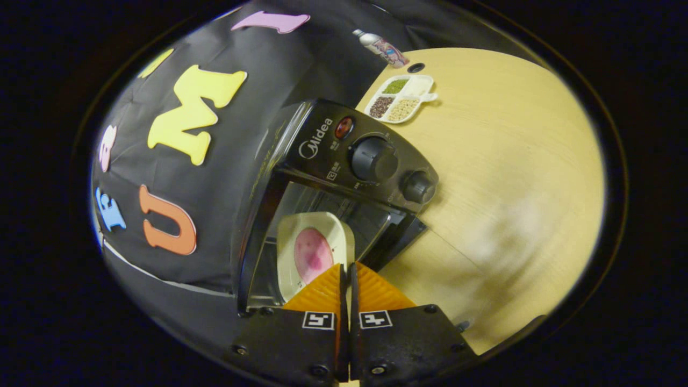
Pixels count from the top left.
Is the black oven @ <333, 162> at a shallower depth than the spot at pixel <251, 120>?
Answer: yes
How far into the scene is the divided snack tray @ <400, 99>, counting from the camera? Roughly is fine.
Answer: 29 cm
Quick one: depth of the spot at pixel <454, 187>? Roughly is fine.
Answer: 19 cm
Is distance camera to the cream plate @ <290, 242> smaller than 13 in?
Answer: yes
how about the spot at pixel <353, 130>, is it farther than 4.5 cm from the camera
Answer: yes
